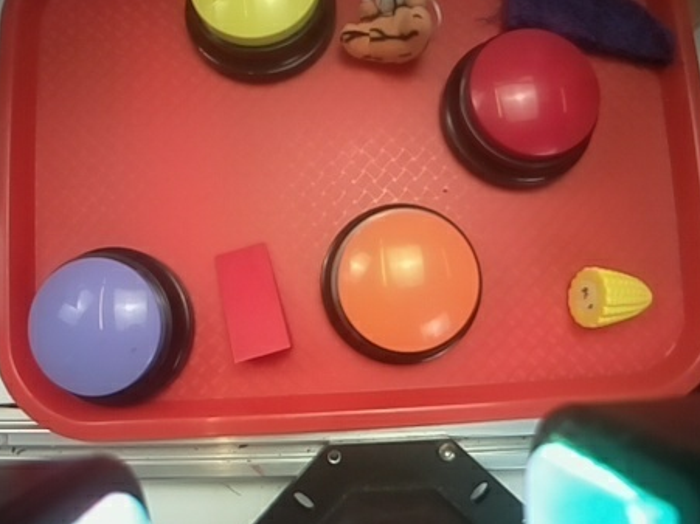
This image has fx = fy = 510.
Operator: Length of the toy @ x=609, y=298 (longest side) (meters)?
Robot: 0.045 meters.
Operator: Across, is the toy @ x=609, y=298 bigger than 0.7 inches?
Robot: Yes.
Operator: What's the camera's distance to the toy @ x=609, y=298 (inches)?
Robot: 10.6 inches.
